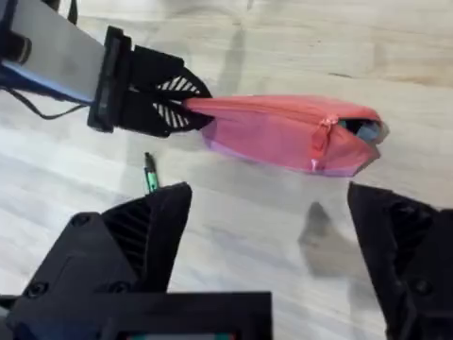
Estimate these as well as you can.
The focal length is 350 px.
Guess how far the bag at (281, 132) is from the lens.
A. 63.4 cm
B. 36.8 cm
B. 36.8 cm
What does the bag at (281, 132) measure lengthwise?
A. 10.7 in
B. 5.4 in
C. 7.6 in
C. 7.6 in
